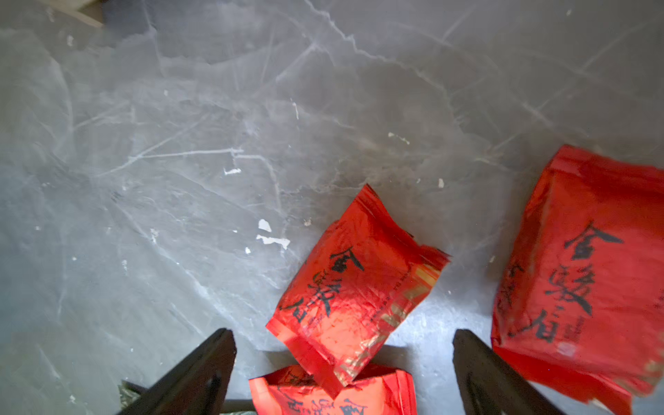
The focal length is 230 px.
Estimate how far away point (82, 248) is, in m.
0.202
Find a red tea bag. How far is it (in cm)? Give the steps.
Location: (287, 392)
Endpoints: (250, 389), (414, 389)
Span in the image = 414 - 250 = 164 px
Real span ≈ 10.4 cm
Depth = focal length * real span / span in the image = 230 * 10.4 / 164 = 14.6 cm
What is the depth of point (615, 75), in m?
0.099
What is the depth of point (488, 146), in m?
0.114
